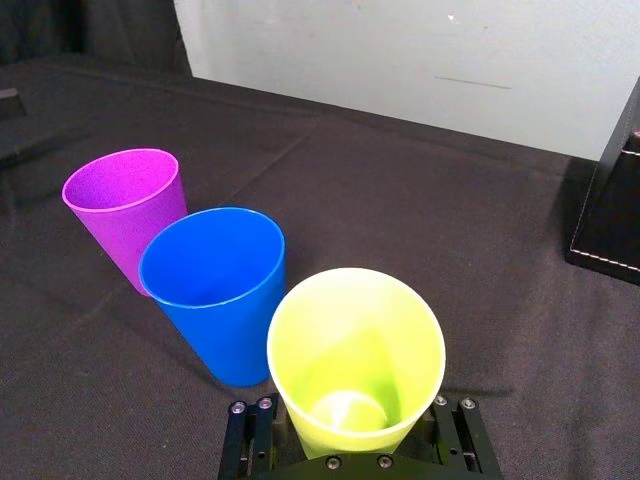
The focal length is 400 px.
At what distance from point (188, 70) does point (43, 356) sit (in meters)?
0.683

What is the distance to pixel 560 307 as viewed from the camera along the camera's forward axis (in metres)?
0.242

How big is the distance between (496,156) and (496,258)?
14.0 cm

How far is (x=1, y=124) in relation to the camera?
48.4 cm

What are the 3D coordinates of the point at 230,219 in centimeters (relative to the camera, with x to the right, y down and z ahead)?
(-4.7, -1.3, 19.7)

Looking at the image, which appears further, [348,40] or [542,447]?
[348,40]

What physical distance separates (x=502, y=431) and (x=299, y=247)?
17.3 centimetres

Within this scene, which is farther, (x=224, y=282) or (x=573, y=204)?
(x=573, y=204)

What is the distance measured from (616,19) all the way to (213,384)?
2.016ft

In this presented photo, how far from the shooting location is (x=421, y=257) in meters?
0.280

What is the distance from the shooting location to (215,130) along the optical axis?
1.455 feet

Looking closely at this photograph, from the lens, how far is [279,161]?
0.386 m

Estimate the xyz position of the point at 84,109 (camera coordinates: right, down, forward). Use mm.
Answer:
(-312, -178, 508)

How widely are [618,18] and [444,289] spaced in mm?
477

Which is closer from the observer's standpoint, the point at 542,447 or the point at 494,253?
the point at 542,447

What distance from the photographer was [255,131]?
17.16 inches

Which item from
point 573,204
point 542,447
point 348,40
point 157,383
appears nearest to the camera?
point 542,447

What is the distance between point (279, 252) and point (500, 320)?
0.147 m

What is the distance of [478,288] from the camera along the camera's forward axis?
257mm

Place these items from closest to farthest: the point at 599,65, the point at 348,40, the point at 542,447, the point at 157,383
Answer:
the point at 542,447 → the point at 157,383 → the point at 599,65 → the point at 348,40

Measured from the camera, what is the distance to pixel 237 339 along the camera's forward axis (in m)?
0.172

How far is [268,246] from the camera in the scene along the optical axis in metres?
0.195

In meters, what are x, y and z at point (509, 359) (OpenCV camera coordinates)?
(0.104, 0.063, 0.218)
